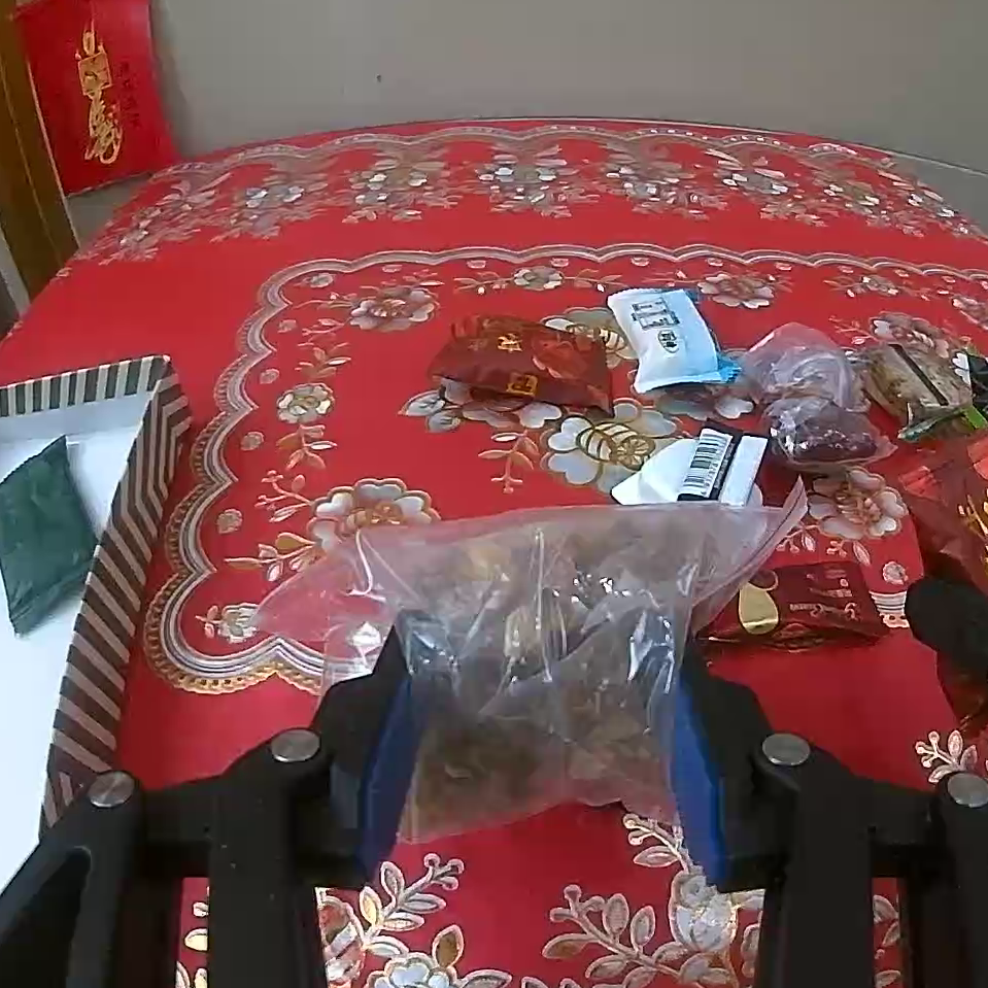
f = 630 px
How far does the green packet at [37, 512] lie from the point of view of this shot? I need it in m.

0.209 m, roughly.

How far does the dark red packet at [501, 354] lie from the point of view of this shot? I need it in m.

0.265 m, roughly.

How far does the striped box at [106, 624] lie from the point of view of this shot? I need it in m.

0.168 m, roughly.

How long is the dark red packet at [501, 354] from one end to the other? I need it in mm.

About 74 mm.

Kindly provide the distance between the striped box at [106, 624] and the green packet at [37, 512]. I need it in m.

About 0.089 m apart.

